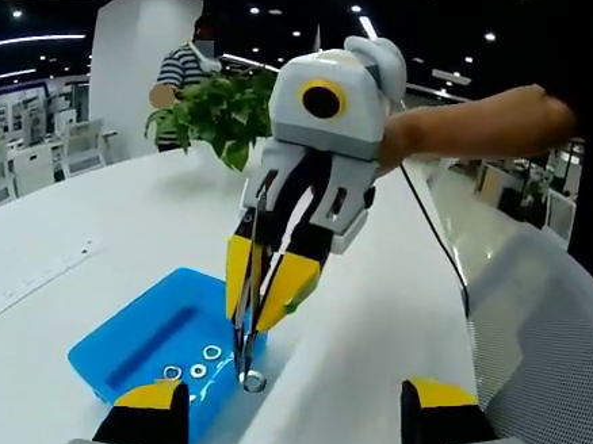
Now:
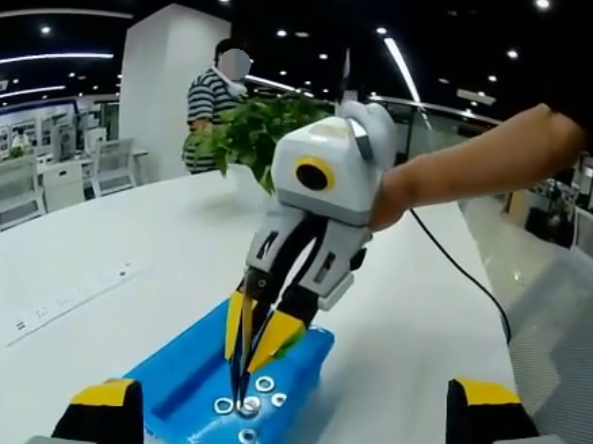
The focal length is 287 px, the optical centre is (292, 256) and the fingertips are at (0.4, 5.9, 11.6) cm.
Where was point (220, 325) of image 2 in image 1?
[170, 293]
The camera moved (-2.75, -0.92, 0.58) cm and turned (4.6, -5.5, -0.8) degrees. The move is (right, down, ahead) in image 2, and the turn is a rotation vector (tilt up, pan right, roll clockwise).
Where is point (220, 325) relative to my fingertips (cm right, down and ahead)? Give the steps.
In image 1: (170, 293)
Lens distortion: too large to triangulate
Depth ≈ 28.6 cm
Right of the camera ≈ -7.6 cm
Down from the camera ≈ 7.3 cm
From the fingertips = (right, down, depth) - fingertips = (-7.6, 7.3, 28.6) - (0.4, 5.9, 11.6) = (-8.0, 1.4, 17.0) cm
Between the fingers? no
